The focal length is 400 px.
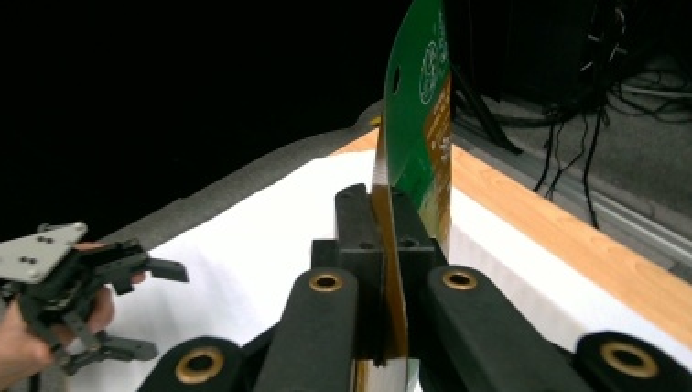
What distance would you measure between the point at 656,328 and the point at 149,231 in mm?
1517

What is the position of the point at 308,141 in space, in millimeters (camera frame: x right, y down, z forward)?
(-164, -234, 1720)

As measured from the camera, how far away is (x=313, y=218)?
535 millimetres

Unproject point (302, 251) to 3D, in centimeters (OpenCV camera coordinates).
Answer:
(-5.4, 6.9, 49.7)

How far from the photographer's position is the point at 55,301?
33.9 cm

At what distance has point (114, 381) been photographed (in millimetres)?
416

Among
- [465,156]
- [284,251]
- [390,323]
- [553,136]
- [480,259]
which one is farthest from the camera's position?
[553,136]

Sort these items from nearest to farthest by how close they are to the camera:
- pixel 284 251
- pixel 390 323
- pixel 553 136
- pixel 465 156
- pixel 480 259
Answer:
1. pixel 390 323
2. pixel 480 259
3. pixel 284 251
4. pixel 465 156
5. pixel 553 136

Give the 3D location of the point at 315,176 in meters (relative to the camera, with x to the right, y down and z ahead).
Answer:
(-0.045, -0.029, 0.594)

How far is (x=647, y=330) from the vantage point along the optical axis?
0.36 meters

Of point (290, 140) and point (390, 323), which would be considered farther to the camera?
point (290, 140)

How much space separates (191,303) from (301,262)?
0.454 feet

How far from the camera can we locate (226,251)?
1.699 feet

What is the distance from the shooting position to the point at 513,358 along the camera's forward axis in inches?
2.12

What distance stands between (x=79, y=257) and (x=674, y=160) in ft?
5.76

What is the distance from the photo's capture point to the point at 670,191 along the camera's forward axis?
4.337 ft

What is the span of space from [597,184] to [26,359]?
1.57 meters

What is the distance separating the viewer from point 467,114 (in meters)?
1.76

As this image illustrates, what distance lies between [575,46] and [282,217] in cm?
142.5

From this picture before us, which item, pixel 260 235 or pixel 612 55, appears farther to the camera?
pixel 612 55

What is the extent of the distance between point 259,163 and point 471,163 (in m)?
1.22

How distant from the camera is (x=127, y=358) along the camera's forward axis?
334mm
